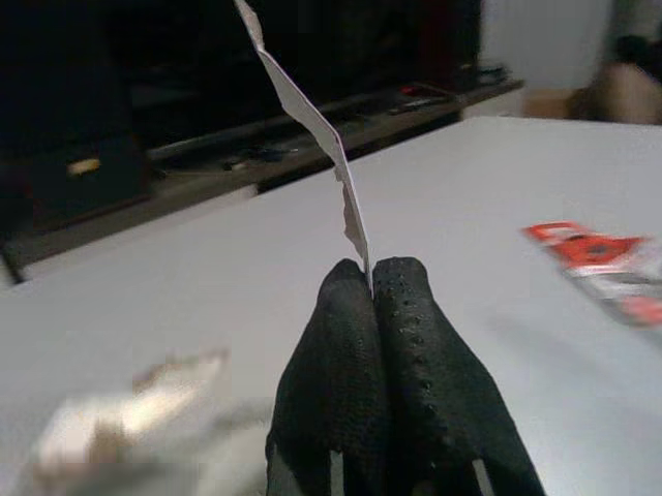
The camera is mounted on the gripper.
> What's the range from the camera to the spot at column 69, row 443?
23.9 cm
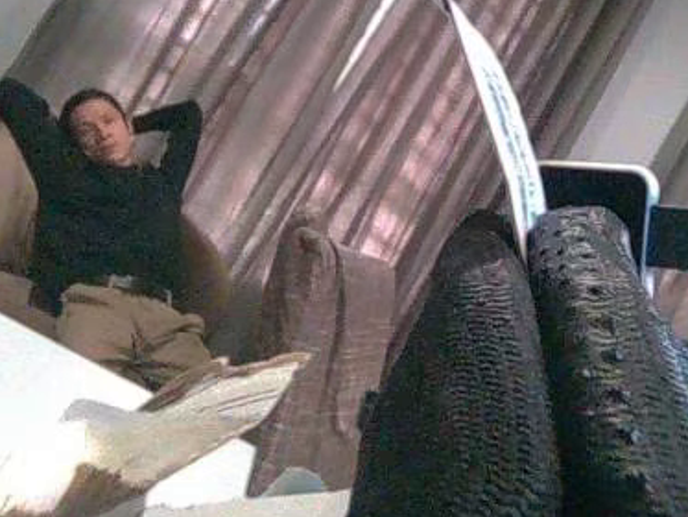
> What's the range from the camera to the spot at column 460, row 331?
6.6 cm
